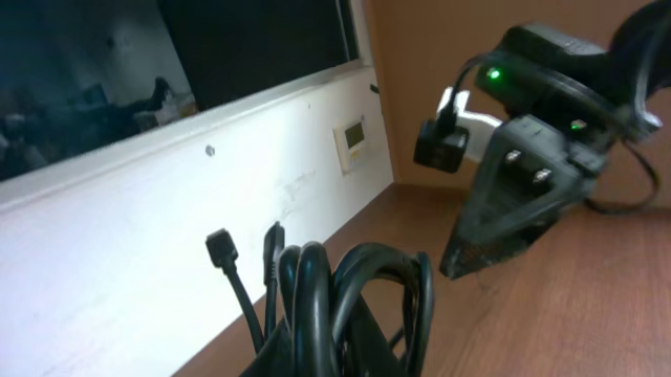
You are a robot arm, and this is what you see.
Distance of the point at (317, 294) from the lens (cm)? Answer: The point at (317, 294) sits about 6.7 centimeters away.
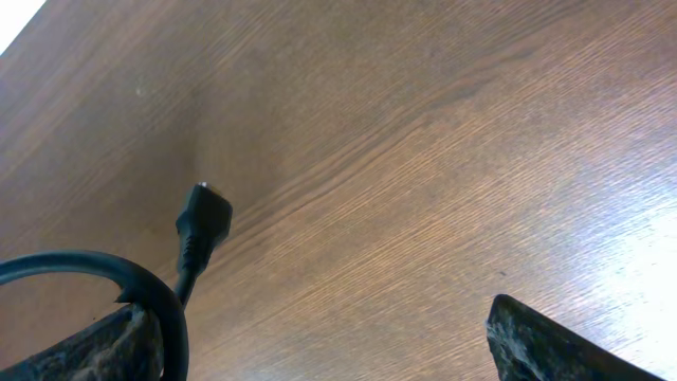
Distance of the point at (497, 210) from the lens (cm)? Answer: The point at (497, 210) sits about 28.0 centimeters away.
